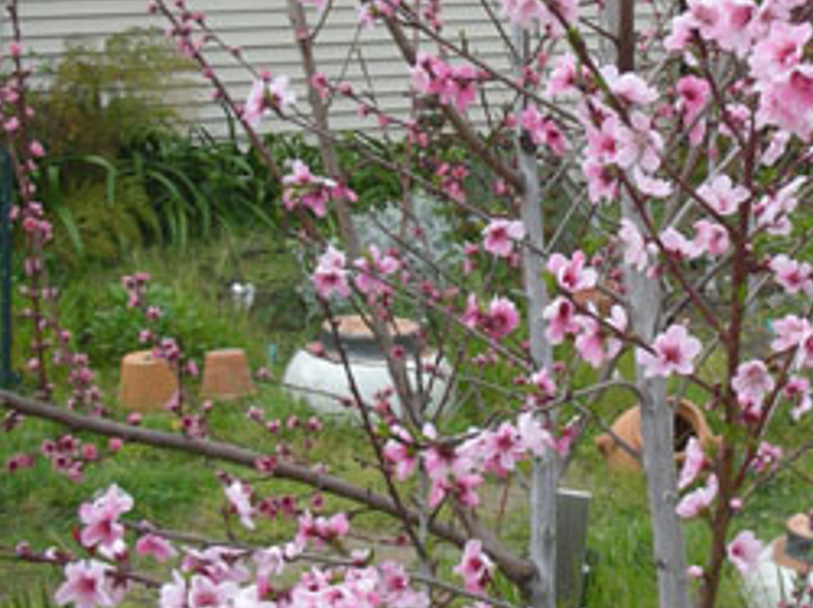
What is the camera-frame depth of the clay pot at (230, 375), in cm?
478.9
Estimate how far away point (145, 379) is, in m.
4.715
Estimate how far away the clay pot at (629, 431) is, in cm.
431.2
